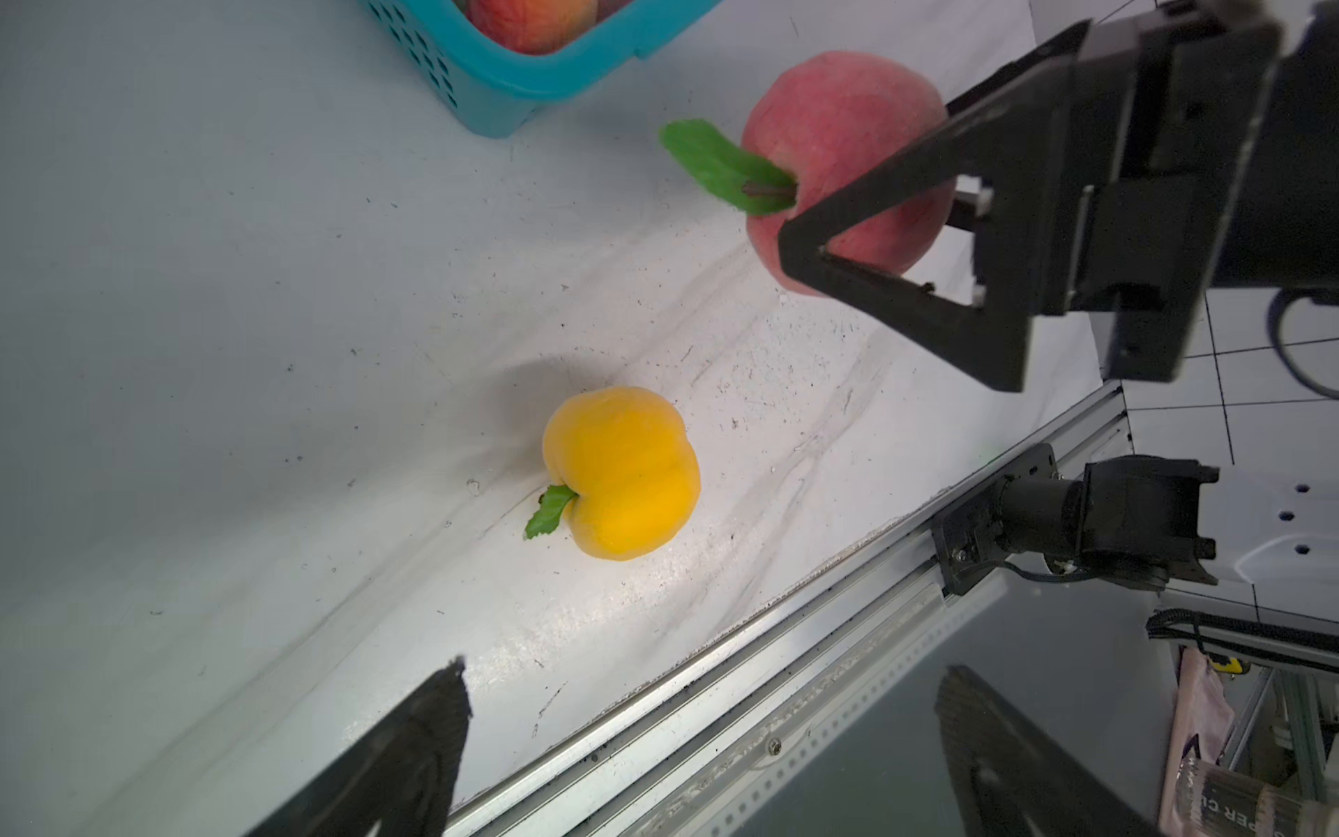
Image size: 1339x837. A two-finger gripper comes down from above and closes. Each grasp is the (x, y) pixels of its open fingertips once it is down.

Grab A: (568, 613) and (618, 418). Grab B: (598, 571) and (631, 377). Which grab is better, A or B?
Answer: B

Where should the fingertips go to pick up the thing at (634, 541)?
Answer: [[598, 572], [630, 377]]

